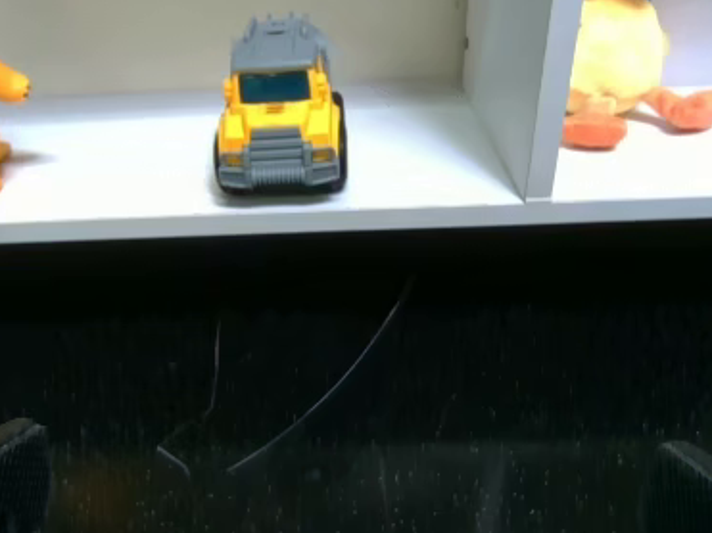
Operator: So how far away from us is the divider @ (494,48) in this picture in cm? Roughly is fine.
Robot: 35 centimeters.
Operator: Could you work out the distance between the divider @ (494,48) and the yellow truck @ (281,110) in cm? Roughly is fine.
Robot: 14 centimeters.
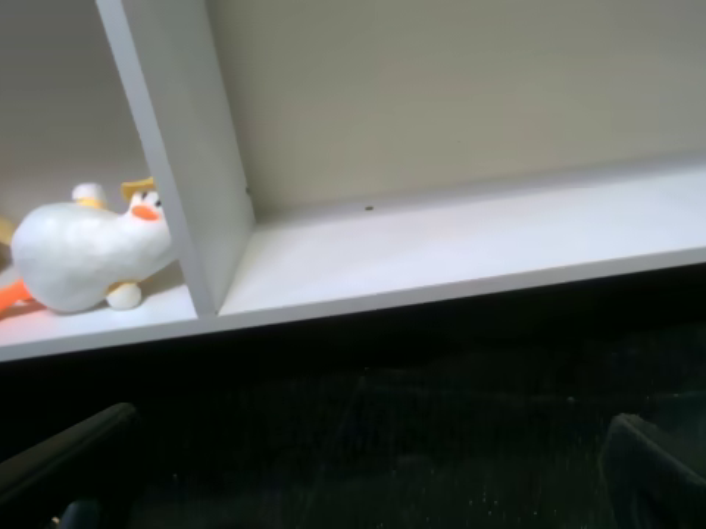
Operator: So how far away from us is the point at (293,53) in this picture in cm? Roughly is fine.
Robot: 42 centimeters.
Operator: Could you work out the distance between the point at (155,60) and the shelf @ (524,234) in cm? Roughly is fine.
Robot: 27 centimeters.
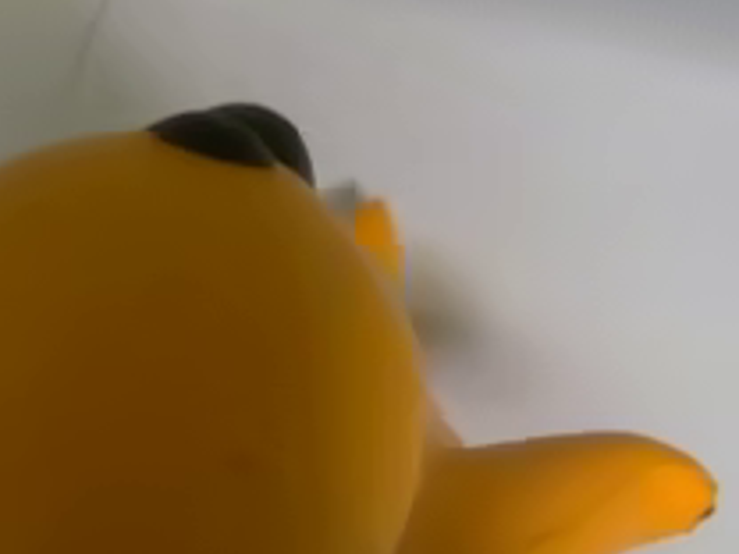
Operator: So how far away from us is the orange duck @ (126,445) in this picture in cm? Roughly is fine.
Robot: 8 centimeters.
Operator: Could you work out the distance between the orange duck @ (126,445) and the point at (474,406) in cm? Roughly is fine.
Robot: 13 centimeters.
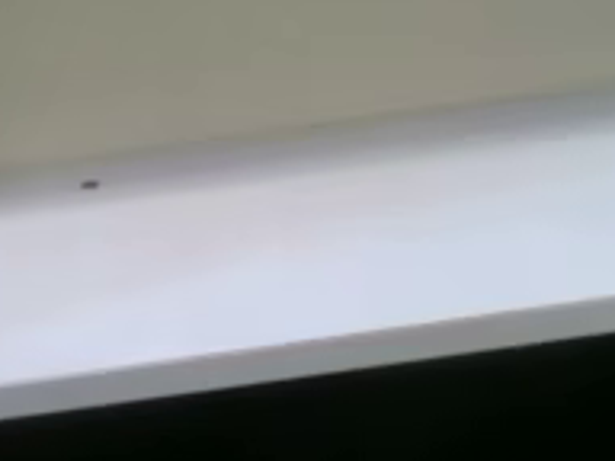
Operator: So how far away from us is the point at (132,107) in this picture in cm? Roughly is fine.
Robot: 47 centimeters.
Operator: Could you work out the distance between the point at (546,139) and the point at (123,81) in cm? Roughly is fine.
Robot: 18 centimeters.
